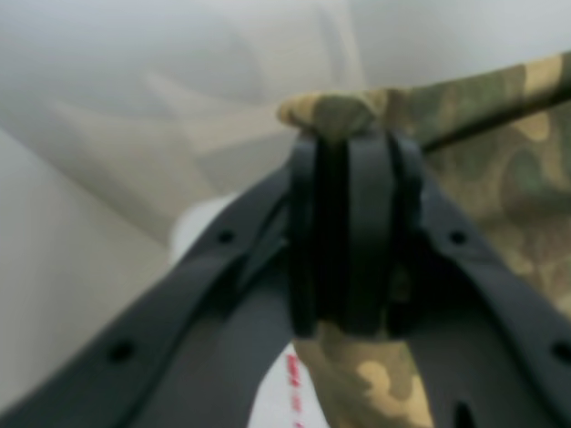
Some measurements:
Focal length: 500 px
depth at the spot at (114, 52) ... 21.5 inches
the spot at (40, 122) vs the spot at (212, 24) closest ... the spot at (212, 24)
the spot at (14, 241) range from camera ... 25.1 inches
the spot at (8, 369) depth from viewpoint ... 24.0 inches
the spot at (100, 0) compared to the spot at (152, 368), nearer ... the spot at (152, 368)
true distance the spot at (8, 369) to the spot at (100, 0) ... 16.5 inches
